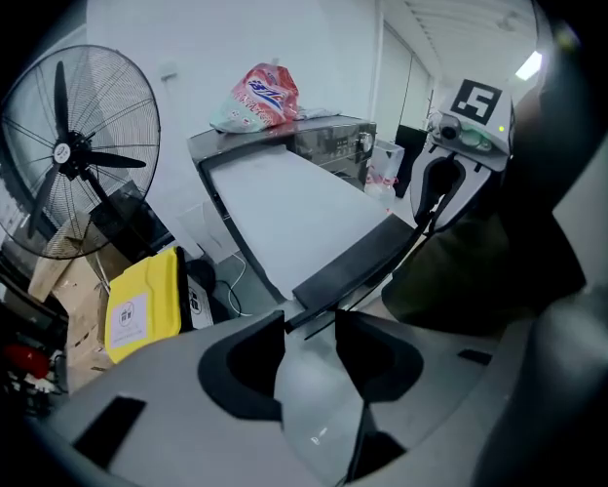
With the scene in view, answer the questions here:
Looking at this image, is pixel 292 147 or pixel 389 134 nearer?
pixel 292 147

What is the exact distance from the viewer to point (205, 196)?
782 millimetres

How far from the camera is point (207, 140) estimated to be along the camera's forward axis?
0.326 m

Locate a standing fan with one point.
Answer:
(76, 153)

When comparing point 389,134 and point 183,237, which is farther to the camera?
point 389,134

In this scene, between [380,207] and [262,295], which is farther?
[262,295]

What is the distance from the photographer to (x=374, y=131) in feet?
1.398

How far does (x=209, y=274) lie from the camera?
0.954 m

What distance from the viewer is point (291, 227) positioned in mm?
156

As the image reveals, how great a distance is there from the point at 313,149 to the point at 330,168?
3.63 inches

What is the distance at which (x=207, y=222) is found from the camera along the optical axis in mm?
796

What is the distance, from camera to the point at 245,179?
0.747 ft

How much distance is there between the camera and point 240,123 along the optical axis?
27.7 centimetres

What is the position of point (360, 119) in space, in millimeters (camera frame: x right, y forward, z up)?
(210, 434, 468)

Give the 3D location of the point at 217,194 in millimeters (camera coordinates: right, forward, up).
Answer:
(-180, 272, 101)

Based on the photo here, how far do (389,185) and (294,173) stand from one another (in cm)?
136.5

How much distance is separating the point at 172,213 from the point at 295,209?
3.347 ft

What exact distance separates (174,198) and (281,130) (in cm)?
84.7
